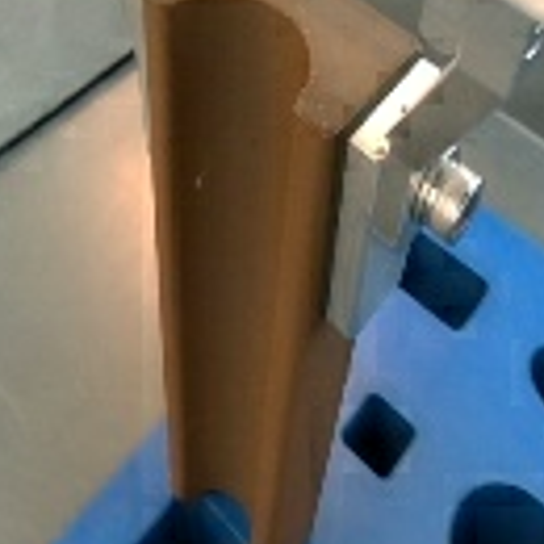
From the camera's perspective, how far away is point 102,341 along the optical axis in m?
0.338

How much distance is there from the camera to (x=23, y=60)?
41.7 centimetres

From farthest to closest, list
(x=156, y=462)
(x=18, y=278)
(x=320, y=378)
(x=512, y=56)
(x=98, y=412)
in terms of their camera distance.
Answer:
(x=18, y=278), (x=98, y=412), (x=156, y=462), (x=320, y=378), (x=512, y=56)

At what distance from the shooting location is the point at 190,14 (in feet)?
0.410

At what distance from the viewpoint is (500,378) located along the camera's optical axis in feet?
0.891

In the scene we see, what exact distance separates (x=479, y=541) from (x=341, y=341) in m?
0.162

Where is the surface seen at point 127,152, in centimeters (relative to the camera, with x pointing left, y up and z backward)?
(9.1, 5.6, -41.1)

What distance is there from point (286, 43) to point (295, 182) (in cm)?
2.3

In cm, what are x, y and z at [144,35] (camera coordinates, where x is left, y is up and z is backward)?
(2.5, 3.4, -12.6)

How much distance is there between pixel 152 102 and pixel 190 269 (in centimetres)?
3.6

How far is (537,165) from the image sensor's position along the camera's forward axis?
1.362ft

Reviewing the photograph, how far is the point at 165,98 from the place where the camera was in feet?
0.433

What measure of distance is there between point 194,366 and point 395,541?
0.331ft

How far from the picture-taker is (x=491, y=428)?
25.9 centimetres

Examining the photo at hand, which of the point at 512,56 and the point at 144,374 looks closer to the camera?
the point at 512,56

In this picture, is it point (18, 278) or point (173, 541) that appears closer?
point (173, 541)

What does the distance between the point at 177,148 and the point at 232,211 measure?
1.7 centimetres

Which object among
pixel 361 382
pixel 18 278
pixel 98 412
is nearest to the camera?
pixel 361 382

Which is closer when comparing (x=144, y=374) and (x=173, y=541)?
(x=173, y=541)

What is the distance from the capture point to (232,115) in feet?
0.447

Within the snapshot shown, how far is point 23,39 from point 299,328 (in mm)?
354

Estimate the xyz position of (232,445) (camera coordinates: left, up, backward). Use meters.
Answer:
(0.012, -0.040, -0.200)

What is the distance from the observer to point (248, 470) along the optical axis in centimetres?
20.4
